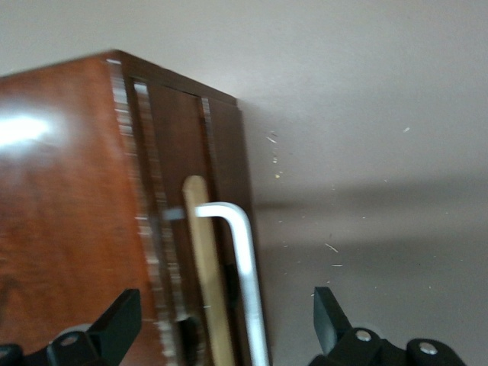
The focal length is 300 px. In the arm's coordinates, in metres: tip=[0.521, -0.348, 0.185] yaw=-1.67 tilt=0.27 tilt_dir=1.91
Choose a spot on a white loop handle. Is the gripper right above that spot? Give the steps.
White loop handle: pixel (248, 274)
Spot straight below the gripper: (244, 267)
Offset right in the picture ≈ 0.002 m
Offset up in the picture ≈ -0.005 m
Picture right, in the arm's axes = (cos(yaw), sin(yaw)) = (cos(-1.67), sin(-1.67)) = (-0.099, -0.995)
Picture up, in the arm's axes = (-sin(yaw), cos(yaw)) = (0.995, -0.099)
Move = offset right × picture right + offset up × picture up = 0.002 × (-0.099, -0.995) + (-0.005) × (0.995, -0.099) = (-0.005, -0.001) m
Target = tip + move = (0.521, -0.348) + (-0.005, -0.001) = (0.516, -0.349) m
Length of the move = √((-0.005)² + (-0.001)²) = 0.005 m
Lined up (within 0.02 m)? 0.005 < 0.02, so yes
